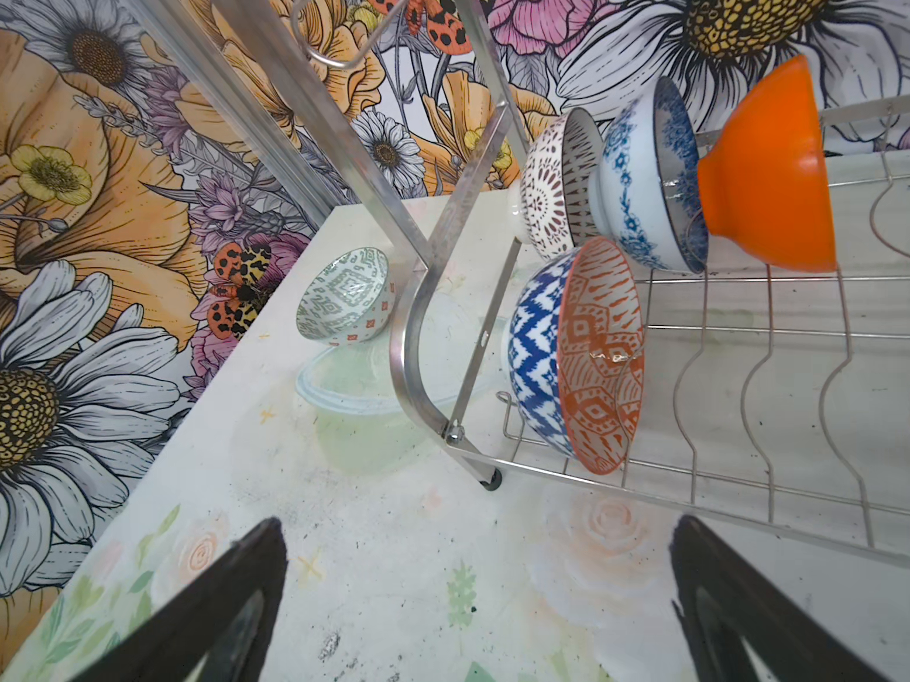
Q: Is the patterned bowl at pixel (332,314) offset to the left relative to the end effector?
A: yes
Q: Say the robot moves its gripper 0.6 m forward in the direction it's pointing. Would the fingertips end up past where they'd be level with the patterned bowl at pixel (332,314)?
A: yes
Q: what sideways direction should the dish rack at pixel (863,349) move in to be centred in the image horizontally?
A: left
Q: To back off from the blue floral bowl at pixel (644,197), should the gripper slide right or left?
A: left
